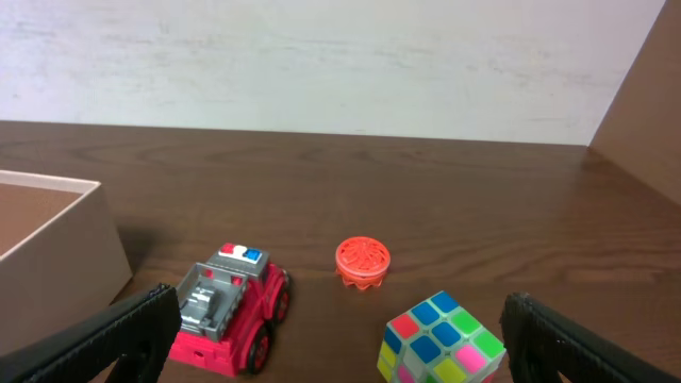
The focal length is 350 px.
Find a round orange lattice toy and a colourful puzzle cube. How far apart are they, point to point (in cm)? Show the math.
Round orange lattice toy: pixel (363, 255), depth ≈ 32.7 cm
Colourful puzzle cube: pixel (441, 349), depth ≈ 21.5 cm
Difference across the image ≈ 5.5 cm
Depth difference = 32.7 − 21.5 = 11.2 cm
Distance = √(difference across the image² + depth difference²) = √(5.5² + 11.2²) = 12.5 cm
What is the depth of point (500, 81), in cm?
57.6
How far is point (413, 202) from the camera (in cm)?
45.1
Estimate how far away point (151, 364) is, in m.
0.085
